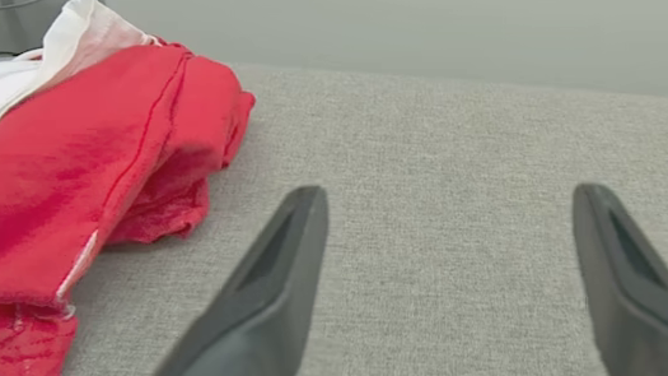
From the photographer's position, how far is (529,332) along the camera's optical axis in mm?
247

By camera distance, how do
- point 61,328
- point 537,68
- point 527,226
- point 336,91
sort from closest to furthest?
point 61,328
point 527,226
point 336,91
point 537,68

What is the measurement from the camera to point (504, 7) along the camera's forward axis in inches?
25.05

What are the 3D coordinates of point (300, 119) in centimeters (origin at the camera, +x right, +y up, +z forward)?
(-1.9, 4.3, 38.3)

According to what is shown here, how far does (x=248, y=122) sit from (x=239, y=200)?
0.247 feet

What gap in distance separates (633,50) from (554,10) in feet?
0.334

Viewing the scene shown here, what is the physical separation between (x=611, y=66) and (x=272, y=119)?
0.450m

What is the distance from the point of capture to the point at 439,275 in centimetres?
27.1

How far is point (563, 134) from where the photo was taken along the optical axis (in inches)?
14.65

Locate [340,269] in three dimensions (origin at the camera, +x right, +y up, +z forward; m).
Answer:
(0.003, -0.035, 0.277)

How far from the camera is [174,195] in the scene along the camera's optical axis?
0.296 metres

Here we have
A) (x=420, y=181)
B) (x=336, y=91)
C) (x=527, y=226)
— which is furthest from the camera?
(x=336, y=91)

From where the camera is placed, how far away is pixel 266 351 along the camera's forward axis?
80mm

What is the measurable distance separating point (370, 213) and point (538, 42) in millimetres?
439

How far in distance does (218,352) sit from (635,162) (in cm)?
33.0

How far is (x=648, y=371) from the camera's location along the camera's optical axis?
71 millimetres

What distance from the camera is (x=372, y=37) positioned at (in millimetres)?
684

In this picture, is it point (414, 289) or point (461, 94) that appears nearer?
point (414, 289)

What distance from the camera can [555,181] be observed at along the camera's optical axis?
1.074ft

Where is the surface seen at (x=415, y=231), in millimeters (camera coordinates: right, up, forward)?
(39, -20, 295)

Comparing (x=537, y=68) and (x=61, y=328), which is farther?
(x=537, y=68)

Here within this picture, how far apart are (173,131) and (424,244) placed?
121 mm

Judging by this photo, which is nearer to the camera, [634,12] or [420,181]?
[420,181]
